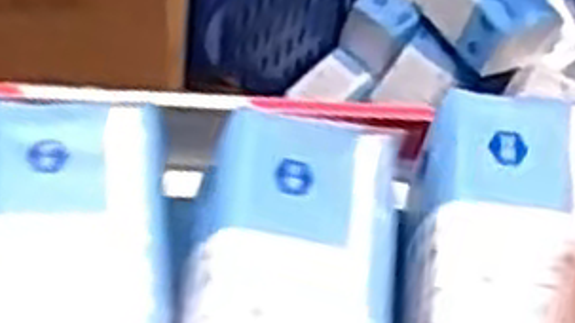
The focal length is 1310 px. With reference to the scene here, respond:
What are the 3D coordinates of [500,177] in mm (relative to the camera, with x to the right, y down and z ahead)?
(74, 6, 473)

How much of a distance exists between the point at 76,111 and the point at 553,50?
917 millimetres

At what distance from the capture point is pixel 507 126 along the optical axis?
0.48 m

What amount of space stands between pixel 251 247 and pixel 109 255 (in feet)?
0.16

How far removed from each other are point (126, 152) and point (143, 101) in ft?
0.07

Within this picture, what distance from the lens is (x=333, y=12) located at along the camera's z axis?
4.483 feet

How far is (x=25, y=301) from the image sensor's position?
43.9cm

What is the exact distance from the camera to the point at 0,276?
44.2 cm

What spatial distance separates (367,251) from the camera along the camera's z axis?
457 millimetres

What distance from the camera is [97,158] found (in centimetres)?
45.9

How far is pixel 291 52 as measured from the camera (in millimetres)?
1368

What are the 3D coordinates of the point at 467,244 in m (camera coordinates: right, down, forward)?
(0.062, 0.029, 0.466)

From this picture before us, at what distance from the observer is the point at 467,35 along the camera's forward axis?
1.28 meters

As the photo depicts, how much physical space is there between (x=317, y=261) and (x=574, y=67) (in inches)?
36.31

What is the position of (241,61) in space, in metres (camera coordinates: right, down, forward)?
(-0.045, -0.099, 1.302)

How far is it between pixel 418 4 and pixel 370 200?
2.961 feet

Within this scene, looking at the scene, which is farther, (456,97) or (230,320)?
(456,97)

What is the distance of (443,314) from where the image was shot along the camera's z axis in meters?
0.46

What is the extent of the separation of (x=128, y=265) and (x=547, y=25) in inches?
36.64
